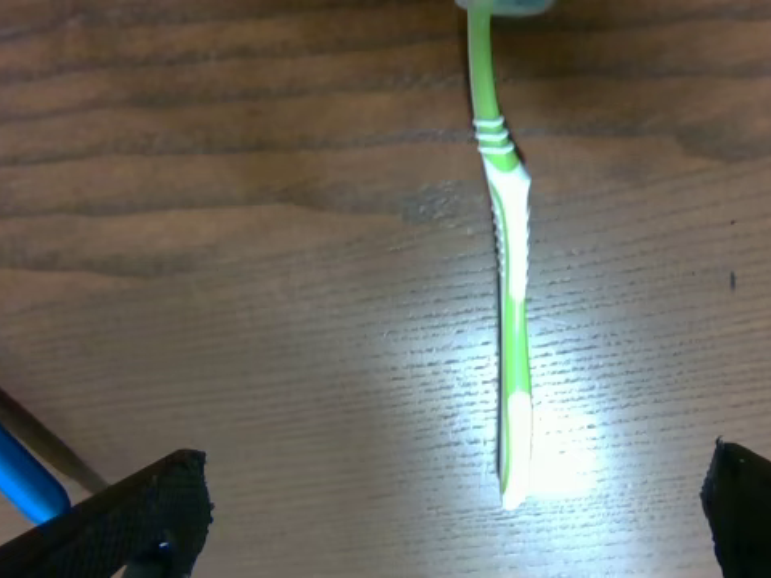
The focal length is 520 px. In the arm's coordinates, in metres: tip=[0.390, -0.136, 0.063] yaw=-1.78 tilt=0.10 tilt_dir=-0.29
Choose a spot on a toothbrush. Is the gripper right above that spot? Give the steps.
Toothbrush: pixel (508, 177)
Spot straight below the gripper: (441, 320)
Gap right in the image ≈ 0.018 m
Gap up in the image ≈ 0.045 m
Image right, in the arm's axes = (cos(yaw), sin(yaw)) = (cos(-1.78), sin(-1.78)) = (-0.208, -0.978)
Image up, in the arm's axes = (-sin(yaw), cos(yaw)) = (0.978, -0.208)
Move = gap right × image right + gap up × image up = 0.018 × (-0.208, -0.978) + 0.045 × (0.978, -0.208) = (0.040, -0.027) m
New position = tip + move = (0.390, -0.136) + (0.040, -0.027) = (0.430, -0.163) m
Distance to move = √(0.040² + (-0.027)²) = 0.048 m
Lined up (within 0.02 m)? 0.048 ≥ 0.02, so no
